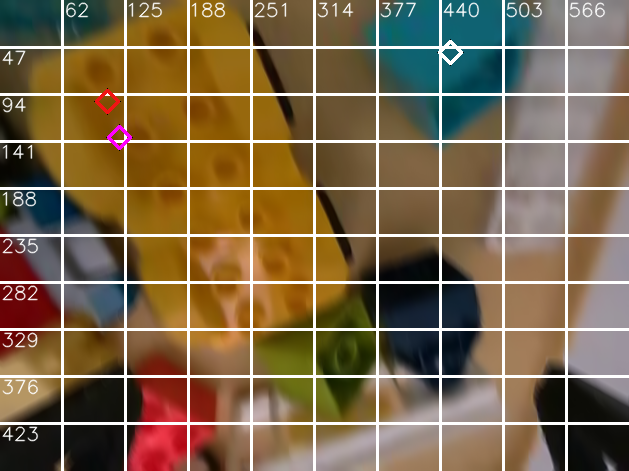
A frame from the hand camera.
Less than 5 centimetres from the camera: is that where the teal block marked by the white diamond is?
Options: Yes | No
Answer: No
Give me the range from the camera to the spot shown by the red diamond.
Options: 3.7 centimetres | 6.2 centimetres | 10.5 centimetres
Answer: 10.5 centimetres
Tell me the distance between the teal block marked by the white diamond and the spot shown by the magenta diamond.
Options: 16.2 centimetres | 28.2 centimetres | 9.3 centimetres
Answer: 9.3 centimetres
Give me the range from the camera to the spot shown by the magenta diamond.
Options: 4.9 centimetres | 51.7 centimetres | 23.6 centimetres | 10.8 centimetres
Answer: 10.8 centimetres
